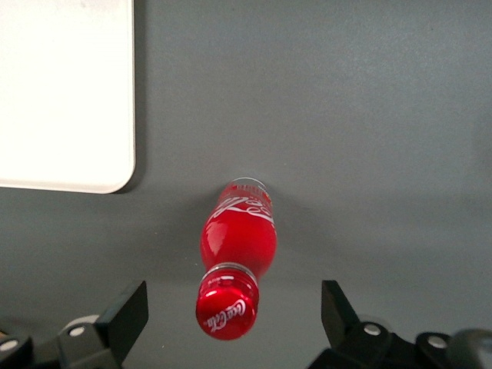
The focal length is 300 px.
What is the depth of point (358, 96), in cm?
28.5
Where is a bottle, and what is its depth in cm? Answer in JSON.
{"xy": [238, 241], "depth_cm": 16.9}
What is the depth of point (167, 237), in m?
0.316
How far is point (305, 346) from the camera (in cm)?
34.1
